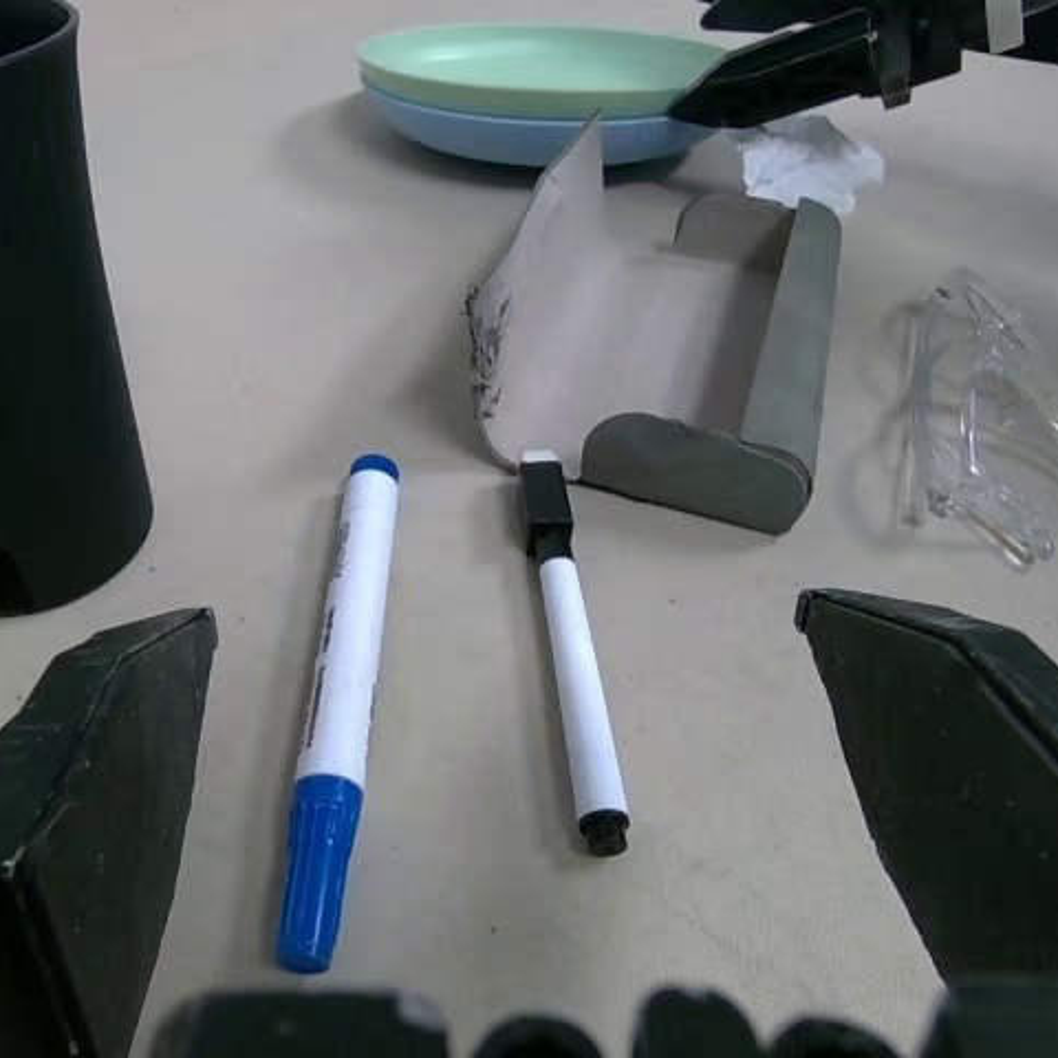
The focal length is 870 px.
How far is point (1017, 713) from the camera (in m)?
0.07
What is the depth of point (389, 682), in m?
0.17
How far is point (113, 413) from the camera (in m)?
0.17
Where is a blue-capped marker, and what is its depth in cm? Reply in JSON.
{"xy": [325, 814], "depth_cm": 13.4}
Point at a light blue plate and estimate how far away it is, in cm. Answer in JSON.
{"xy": [505, 142], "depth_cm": 33.8}
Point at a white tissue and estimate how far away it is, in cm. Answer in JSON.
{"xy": [801, 155], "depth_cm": 34.1}
